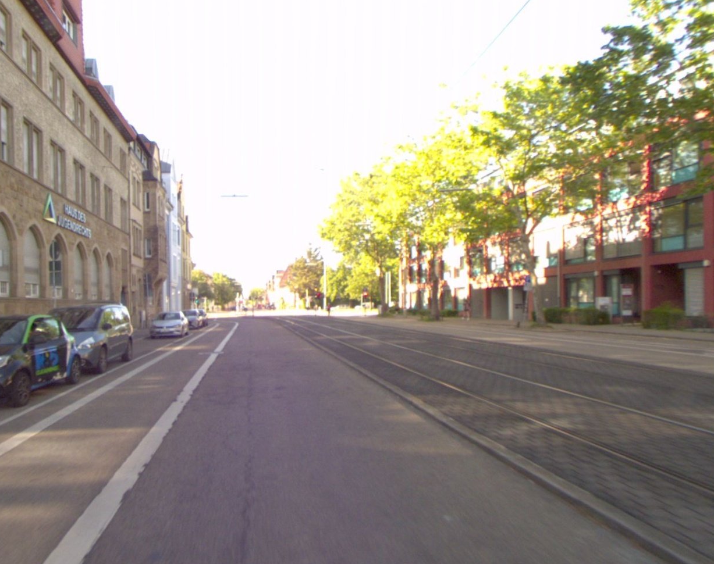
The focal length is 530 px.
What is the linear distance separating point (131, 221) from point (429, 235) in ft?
71.4

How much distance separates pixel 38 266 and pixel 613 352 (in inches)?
807

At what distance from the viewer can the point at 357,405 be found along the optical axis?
867 centimetres

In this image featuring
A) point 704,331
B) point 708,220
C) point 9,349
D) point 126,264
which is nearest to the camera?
point 9,349

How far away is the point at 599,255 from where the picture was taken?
3483cm

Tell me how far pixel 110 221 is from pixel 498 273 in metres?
31.6

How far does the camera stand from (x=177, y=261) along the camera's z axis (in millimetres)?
52774

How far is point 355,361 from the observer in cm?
1423

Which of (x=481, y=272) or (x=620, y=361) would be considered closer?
(x=620, y=361)

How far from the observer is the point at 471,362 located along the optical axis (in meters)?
13.9

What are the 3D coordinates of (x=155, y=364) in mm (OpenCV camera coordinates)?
(-6014, 2409, 14536)

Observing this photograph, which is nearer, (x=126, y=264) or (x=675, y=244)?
(x=675, y=244)

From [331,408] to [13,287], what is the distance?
46.5 ft

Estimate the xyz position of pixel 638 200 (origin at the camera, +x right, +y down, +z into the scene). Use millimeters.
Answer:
(14019, -4143, 31833)

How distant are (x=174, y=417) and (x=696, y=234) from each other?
31.0 m

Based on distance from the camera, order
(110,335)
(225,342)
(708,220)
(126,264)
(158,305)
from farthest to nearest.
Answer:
1. (158,305)
2. (126,264)
3. (708,220)
4. (225,342)
5. (110,335)

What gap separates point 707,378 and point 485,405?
6349 millimetres

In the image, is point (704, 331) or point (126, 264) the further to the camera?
point (126, 264)

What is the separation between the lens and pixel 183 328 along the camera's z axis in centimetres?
2660

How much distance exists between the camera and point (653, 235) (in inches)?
1216

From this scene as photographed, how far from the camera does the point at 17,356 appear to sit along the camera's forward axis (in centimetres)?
786

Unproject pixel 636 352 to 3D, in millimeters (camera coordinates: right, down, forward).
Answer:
(8209, 2249, 18419)

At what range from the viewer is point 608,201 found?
113 feet
